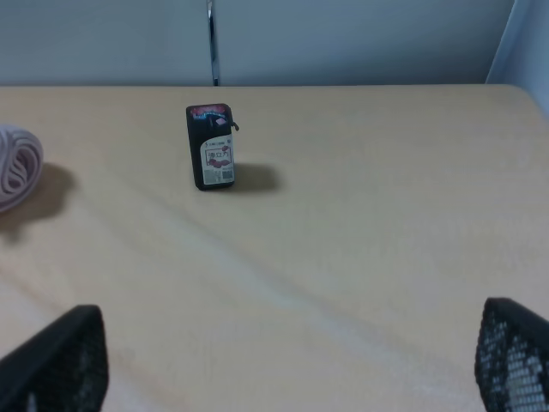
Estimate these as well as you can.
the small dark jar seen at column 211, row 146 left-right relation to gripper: left
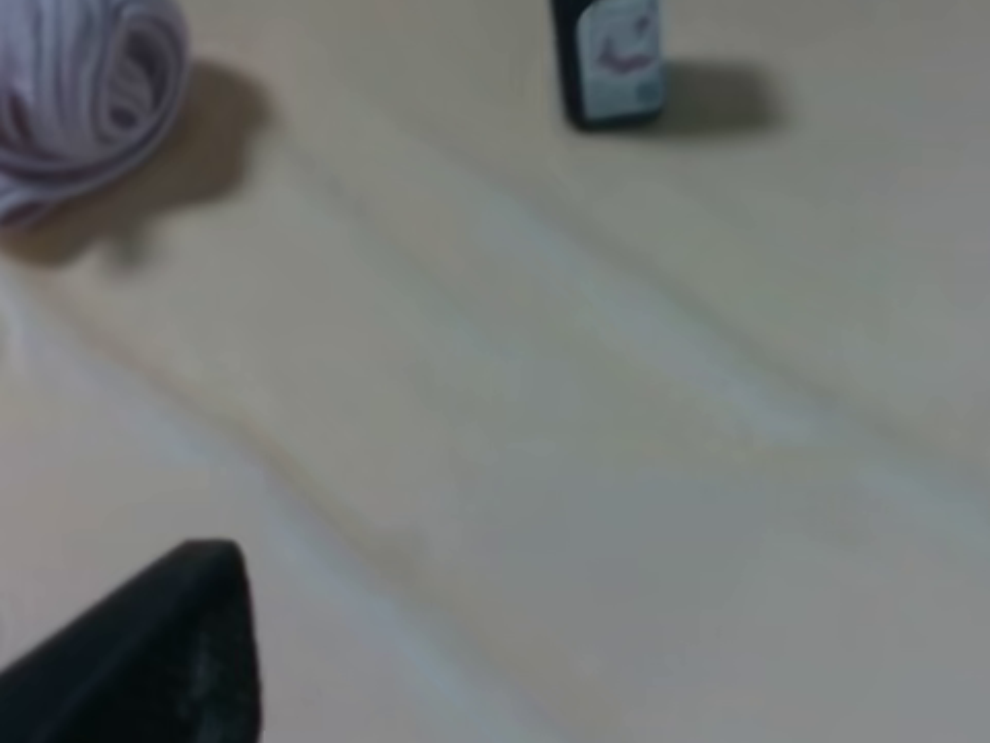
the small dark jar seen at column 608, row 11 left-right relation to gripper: left
